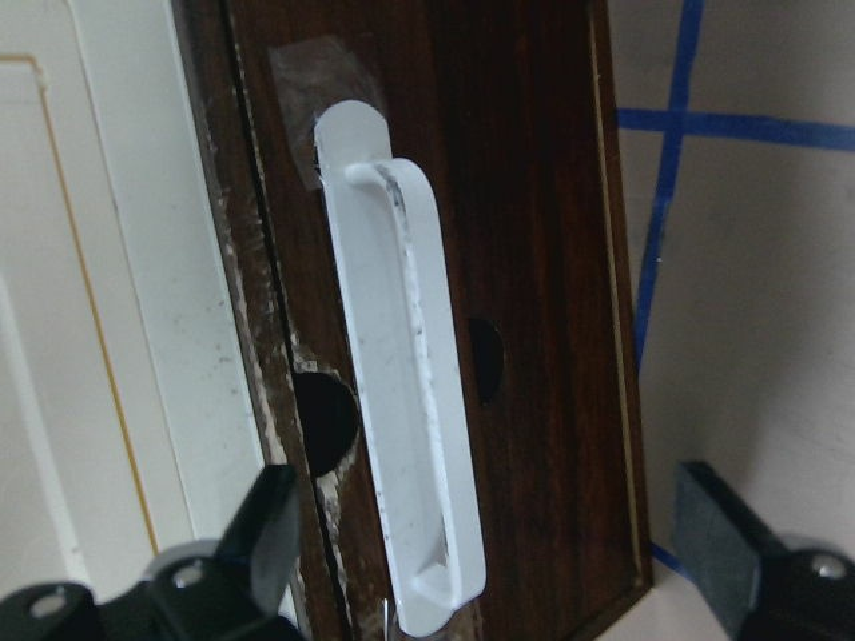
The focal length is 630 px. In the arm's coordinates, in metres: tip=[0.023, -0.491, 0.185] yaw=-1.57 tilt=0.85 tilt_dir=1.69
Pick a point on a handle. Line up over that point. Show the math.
Handle: at (381, 206)
Going straight down, the gripper lands at: (783, 320)
Error right in the image ≈ -0.077 m
Error up in the image ≈ 0.058 m
Image right, in the arm's axes = (cos(yaw), sin(yaw)) = (cos(-1.57), sin(-1.57)) = (0.001, -1.000)
Image up, in the arm's axes = (-sin(yaw), cos(yaw)) = (1.000, 0.001)
Move = error right · image right + error up · image up = -0.077 · (0.001, -1.000) + 0.058 · (1.000, 0.001) = (0.058, 0.077) m
New position = tip + move = (0.023, -0.491) + (0.058, 0.077) = (0.081, -0.414) m
Length of the move = √(0.058² + 0.077²) = 0.096 m
Lined up before moving (within 0.02 m)? 0.096 ≥ 0.02, so no
